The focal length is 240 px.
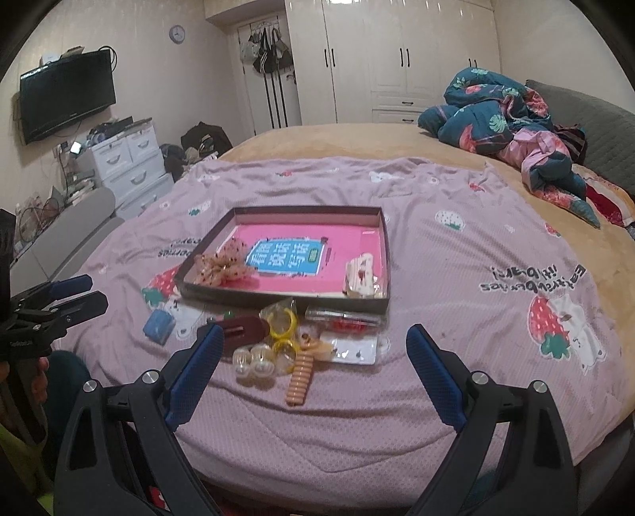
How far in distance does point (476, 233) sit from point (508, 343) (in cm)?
23.5

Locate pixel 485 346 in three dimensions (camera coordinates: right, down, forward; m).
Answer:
(0.196, 0.098, 0.217)

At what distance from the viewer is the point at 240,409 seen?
0.206 m

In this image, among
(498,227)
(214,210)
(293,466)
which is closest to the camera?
(293,466)

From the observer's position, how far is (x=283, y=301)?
278 mm

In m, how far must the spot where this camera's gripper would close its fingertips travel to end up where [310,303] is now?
0.146

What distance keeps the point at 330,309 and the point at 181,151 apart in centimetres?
200.5

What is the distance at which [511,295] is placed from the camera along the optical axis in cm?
26.6

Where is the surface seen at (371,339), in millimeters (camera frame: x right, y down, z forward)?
(62, 86, 253)

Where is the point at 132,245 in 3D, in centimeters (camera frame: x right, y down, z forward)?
(-45.0, -3.9, 47.6)

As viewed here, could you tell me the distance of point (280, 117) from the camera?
2953 millimetres

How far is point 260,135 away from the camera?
142.5cm

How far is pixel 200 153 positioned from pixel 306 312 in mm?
2128

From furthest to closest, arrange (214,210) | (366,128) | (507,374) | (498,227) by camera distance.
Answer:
(366,128) > (214,210) > (498,227) > (507,374)

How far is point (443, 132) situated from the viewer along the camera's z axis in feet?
3.343

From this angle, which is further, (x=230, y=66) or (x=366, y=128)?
(x=230, y=66)

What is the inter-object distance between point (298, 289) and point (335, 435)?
20.1 centimetres

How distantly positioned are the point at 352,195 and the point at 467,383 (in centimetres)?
49.7

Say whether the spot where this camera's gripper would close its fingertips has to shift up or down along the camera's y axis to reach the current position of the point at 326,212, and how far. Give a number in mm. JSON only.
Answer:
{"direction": "up", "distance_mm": 128}

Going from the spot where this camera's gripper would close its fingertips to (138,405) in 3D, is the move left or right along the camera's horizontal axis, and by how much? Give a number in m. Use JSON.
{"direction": "left", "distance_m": 0.058}

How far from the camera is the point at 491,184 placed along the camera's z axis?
1.764 feet

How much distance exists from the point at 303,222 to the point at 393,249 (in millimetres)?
187

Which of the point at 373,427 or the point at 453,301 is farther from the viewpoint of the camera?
the point at 453,301

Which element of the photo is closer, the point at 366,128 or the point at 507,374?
the point at 507,374

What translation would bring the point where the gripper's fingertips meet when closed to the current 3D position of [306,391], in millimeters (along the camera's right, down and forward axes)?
(-9, 92, 87)

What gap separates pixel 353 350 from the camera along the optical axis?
24.4 centimetres

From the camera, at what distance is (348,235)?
0.428 meters
